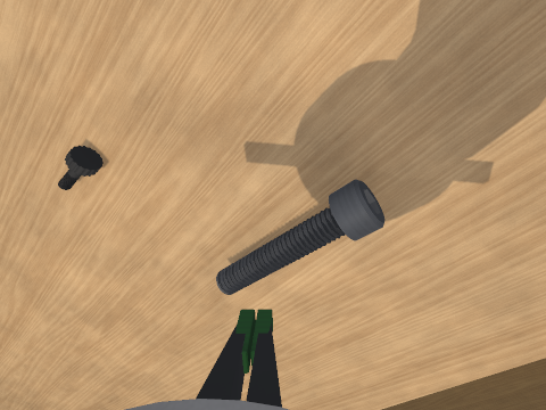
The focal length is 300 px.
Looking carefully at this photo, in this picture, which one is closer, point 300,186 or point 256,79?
point 256,79

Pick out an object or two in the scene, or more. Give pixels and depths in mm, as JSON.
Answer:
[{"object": "bolt", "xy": [308, 236], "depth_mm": 175}]

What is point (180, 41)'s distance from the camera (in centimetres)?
16.3

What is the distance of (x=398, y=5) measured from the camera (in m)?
0.129

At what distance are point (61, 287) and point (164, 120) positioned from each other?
21.9 centimetres

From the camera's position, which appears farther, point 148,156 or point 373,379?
point 373,379

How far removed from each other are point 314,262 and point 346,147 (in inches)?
3.47

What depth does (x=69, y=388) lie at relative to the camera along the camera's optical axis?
0.411m

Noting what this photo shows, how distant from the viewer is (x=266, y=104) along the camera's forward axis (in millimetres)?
166

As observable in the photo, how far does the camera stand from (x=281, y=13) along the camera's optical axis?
143 mm

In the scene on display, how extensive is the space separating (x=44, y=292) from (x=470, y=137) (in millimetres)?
385

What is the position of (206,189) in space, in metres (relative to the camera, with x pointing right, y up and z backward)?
(-0.044, 0.010, -0.205)

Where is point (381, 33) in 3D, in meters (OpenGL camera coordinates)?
(0.052, 0.081, -0.136)

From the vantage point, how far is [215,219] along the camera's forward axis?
8.47 inches

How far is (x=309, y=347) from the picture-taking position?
0.850 feet

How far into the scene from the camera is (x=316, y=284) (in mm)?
221

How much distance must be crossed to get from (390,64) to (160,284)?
0.788 feet

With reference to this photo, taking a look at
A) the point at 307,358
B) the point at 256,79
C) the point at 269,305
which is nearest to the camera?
the point at 256,79
